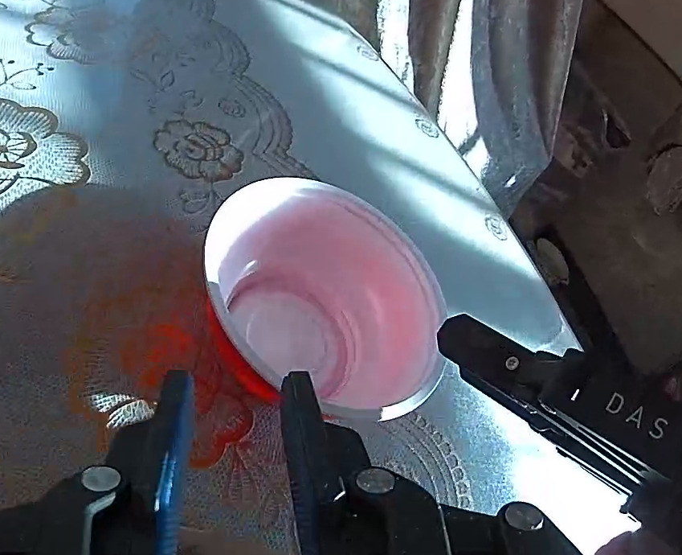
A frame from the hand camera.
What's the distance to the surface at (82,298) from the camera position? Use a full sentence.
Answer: The z-distance from the camera to the surface at (82,298) is 19.5 centimetres.
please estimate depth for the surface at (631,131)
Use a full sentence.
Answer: The surface at (631,131) sits 167.1 centimetres from the camera.
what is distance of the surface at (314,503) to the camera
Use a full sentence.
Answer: The depth of the surface at (314,503) is 7.7 centimetres.
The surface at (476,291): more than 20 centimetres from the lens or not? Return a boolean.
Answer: True
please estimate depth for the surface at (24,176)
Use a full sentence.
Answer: In this image, the depth of the surface at (24,176) is roughly 21.0 centimetres.
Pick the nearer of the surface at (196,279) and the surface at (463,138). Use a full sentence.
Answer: Of the two, the surface at (196,279) and the surface at (463,138), the one nearest the camera is the surface at (196,279).
